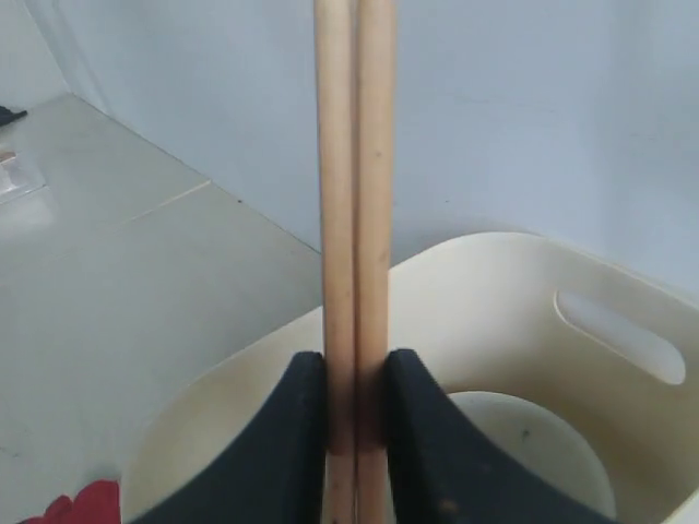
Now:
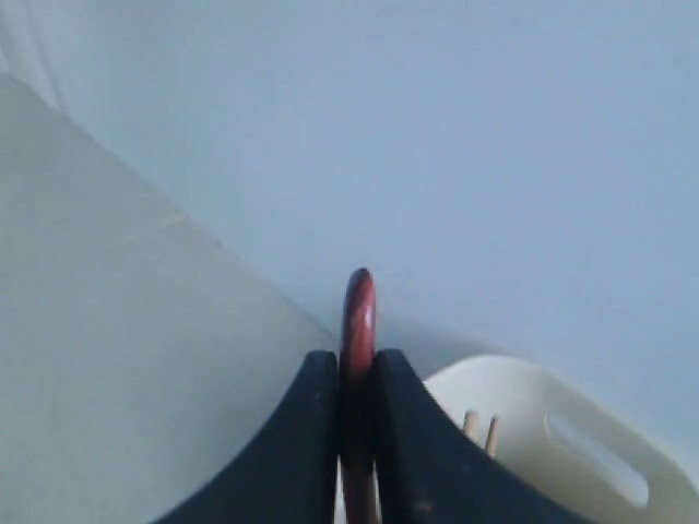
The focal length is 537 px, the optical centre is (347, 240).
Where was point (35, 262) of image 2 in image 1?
[74, 243]
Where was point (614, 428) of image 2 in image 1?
[629, 288]
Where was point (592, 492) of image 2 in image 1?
[619, 379]
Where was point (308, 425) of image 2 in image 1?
on the gripper
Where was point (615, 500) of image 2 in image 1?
[646, 383]
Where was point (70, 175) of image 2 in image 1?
[113, 165]
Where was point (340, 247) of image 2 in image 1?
hidden
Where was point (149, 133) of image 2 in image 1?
[165, 103]
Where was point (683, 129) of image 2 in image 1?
out of view
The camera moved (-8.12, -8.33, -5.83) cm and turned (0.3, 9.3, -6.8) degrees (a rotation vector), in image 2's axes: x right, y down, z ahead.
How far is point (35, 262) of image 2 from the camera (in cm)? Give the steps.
In image 1: (74, 243)
Lens distortion: small
Without the rotation = (74, 243) rotated by (-0.3, -9.3, 6.8) degrees = (-45, 205)
Parallax in x = -45 - 35 = -80 px
Pixels from centre = -45 - 347 = -392 px
Depth = (focal length * move right - pixels from centre * move ahead) / parallax = (537 * (-8.12) - (-392) * (-5.83)) / (-80) = (-4360.44 - 2285.36) / (-80) = -6645.8 / (-80) = 83.1 cm
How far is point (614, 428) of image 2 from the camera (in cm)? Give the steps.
In image 1: (629, 288)
Lens distortion: small
Without the rotation = (629, 288) rotated by (-0.3, -9.3, 6.8) degrees = (519, 314)
Parallax in y = 314 - 428 = -114 px
Pixels from centre = 314 - 240 = 74 px
Depth = (focal length * move down - pixels from centre * move ahead) / parallax = (537 * (-8.33) - 74 * (-5.83)) / (-114) = (-4473.21 - (-431.42)) / (-114) = -4041.79 / (-114) = 35.5 cm
